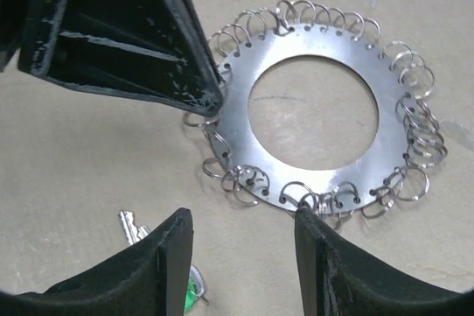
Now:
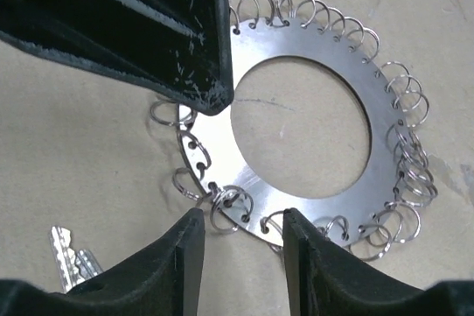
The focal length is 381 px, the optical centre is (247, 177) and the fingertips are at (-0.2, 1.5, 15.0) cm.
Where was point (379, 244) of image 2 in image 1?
[391, 204]
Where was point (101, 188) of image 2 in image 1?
[153, 180]
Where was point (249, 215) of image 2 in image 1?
[268, 189]
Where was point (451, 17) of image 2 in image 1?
out of view
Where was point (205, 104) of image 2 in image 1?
[203, 108]
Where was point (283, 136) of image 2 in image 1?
[295, 122]
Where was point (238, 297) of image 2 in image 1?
[263, 255]
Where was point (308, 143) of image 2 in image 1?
[318, 125]
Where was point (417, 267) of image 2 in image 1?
[434, 223]
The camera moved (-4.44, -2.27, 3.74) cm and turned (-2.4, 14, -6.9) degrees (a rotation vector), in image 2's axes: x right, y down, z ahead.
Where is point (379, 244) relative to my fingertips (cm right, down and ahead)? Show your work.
Same point in image 1: (391, 204)
Lens distortion: small
With the camera's turn undone = (391, 204) rotated by (2.4, -14, 6.9) degrees = (289, 198)
Parallax in x = 289 - 379 = -90 px
Pixels from centre = 289 - 247 = 42 px
Depth = (focal length * move right - pixels from centre * move ahead) / parallax = (381 * (-4.44) - 42 * 3.74) / (-90) = (-1691.64 - 157.08) / (-90) = -1848.72 / (-90) = 20.5 cm
Right of the camera = (x - centre x) * depth / focal length = (379 - 247) * 20.5 / 381 = 7.1 cm
Down from the camera = (y - centre y) * depth / focal length = (244 - 177) * 20.5 / 381 = 3.6 cm
Offset = (right, down, depth) - fingertips = (7.1, 3.6, 20.5) - (-0.2, 1.5, 15.0) = (7.3, 2.1, 5.5) cm
Would the fingertips close on that exact spot? no
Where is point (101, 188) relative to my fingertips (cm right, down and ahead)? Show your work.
Same point in image 1: (153, 180)
Lens distortion: small
With the camera's turn undone = (153, 180) rotated by (2.4, -14, 6.9) degrees = (47, 145)
Parallax in x = 47 - 101 = -54 px
Pixels from centre = 47 - 247 = -200 px
Depth = (focal length * move right - pixels from centre * move ahead) / parallax = (381 * (-4.44) - (-200) * 3.74) / (-54) = (-1691.64 - (-748)) / (-54) = -943.64 / (-54) = 17.5 cm
Right of the camera = (x - centre x) * depth / focal length = (101 - 247) * 17.5 / 381 = -6.7 cm
Down from the camera = (y - centre y) * depth / focal length = (188 - 177) * 17.5 / 381 = 0.5 cm
Offset = (right, down, depth) - fingertips = (-6.7, 0.5, 17.5) - (-0.2, 1.5, 15.0) = (-6.5, -1.0, 2.5) cm
Would the fingertips close on that exact spot? no
